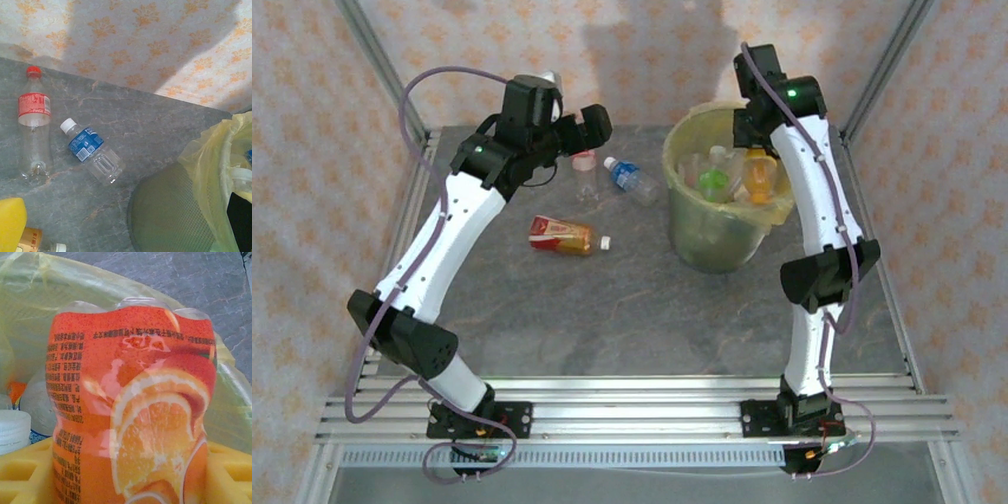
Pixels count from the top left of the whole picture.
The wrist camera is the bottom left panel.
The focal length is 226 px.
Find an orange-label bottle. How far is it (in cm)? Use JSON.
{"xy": [131, 400], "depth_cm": 5.9}
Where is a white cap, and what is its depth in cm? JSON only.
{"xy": [0, 430], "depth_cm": 12.9}
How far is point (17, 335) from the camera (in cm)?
15.5
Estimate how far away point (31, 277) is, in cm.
10.4
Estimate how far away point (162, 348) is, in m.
0.06
